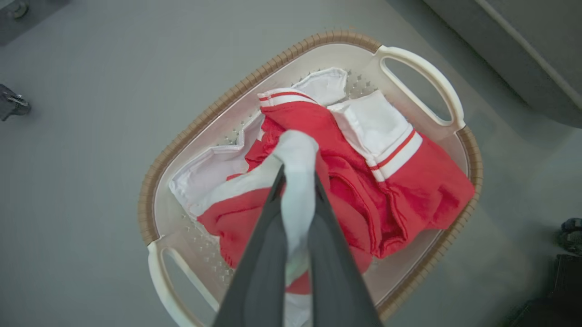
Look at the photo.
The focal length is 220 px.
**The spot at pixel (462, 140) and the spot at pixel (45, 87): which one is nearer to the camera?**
the spot at pixel (462, 140)

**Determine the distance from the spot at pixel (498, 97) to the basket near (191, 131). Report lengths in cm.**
51.6 cm

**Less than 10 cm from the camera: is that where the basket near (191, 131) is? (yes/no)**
no

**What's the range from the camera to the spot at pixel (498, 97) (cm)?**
39.3 cm

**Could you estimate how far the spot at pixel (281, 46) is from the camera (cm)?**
39.1 cm

